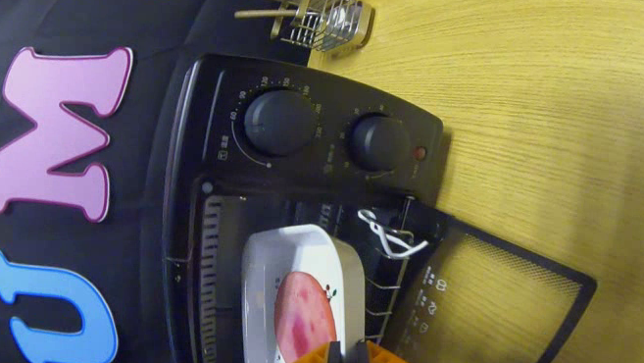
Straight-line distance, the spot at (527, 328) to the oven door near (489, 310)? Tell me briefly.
34 millimetres or so.
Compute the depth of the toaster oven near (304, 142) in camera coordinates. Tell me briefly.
Its depth is about 155 millimetres.
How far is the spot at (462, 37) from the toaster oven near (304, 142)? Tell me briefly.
It comes to 189 millimetres.
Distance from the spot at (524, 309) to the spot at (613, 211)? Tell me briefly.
My estimate is 93 millimetres.
